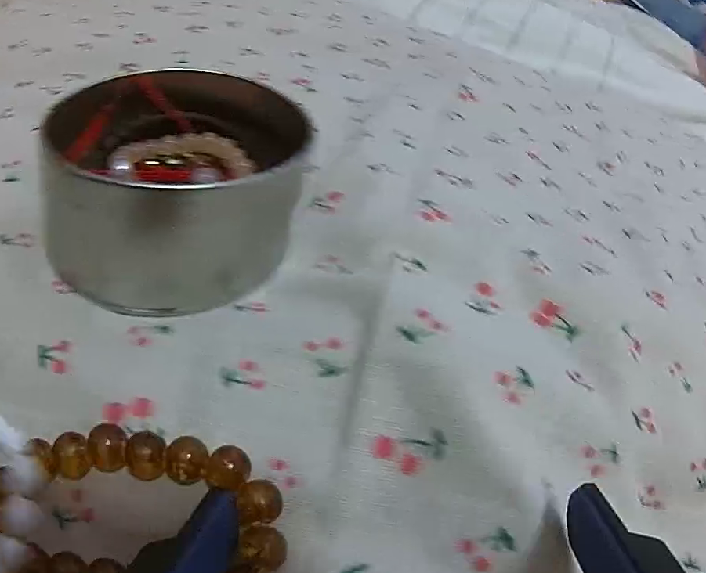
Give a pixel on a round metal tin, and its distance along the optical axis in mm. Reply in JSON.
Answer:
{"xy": [175, 189], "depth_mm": 122}

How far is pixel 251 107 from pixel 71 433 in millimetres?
141

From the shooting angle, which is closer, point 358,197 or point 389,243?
point 389,243

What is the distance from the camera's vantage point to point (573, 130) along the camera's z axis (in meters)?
0.33

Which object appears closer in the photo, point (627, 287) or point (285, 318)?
point (285, 318)

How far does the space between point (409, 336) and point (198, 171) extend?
95mm

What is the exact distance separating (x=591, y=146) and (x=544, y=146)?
0.176ft

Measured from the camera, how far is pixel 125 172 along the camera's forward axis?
0.483 feet

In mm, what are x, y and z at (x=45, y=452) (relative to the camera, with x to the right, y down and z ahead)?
(-83, 39, 103)

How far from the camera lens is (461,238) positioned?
0.19 metres

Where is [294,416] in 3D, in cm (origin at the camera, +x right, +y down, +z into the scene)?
(-1.6, 3.5, 12.7)

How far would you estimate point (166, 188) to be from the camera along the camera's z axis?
121 millimetres

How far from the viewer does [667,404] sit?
15.6 centimetres

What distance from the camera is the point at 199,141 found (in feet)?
0.58

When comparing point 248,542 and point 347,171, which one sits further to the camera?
point 347,171

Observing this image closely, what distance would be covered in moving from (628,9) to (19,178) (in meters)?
0.96

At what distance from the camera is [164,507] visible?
104 mm

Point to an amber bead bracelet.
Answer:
[145, 519]

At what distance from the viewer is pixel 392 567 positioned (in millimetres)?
99
